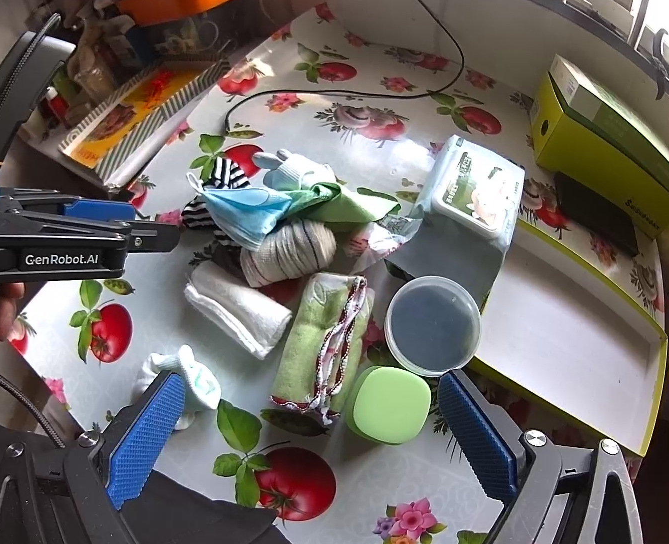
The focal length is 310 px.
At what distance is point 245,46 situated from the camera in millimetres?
534

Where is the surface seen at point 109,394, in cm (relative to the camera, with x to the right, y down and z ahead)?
(-23.0, 12.6, 23.7)

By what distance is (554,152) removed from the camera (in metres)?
0.32

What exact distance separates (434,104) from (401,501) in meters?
0.49

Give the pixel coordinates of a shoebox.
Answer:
[601, 144]

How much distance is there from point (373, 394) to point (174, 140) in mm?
420

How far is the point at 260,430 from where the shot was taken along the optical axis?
22.7cm

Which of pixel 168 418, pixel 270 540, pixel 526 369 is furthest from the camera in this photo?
pixel 526 369

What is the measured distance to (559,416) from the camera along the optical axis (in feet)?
0.65

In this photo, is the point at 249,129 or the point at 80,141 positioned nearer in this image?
the point at 249,129

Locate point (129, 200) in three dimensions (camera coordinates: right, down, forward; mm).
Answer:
(-275, -101, 344)

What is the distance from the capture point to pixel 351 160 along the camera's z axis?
1.139 ft

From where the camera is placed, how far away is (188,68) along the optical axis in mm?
494

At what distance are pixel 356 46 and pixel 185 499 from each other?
721 mm

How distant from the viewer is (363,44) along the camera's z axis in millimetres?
485

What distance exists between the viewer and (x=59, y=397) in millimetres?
225

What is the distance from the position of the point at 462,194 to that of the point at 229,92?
38.1cm
